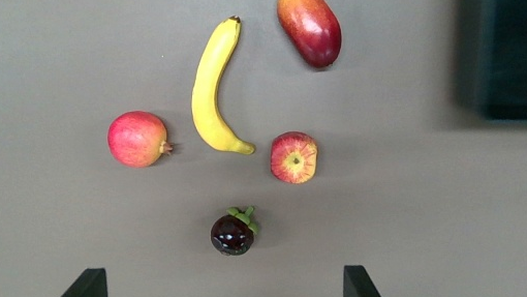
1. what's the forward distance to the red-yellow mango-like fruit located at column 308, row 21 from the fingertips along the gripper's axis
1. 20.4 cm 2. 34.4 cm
2
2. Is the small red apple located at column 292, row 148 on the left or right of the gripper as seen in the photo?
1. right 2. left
1
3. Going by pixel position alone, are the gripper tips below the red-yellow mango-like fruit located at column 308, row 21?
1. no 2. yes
2
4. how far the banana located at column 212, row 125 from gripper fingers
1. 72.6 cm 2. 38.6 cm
2
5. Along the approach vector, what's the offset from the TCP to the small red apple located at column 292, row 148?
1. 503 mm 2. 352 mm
2
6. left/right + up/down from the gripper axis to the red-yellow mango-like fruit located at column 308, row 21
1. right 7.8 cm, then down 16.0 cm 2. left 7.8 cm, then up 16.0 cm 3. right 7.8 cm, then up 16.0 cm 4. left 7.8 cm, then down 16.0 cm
3
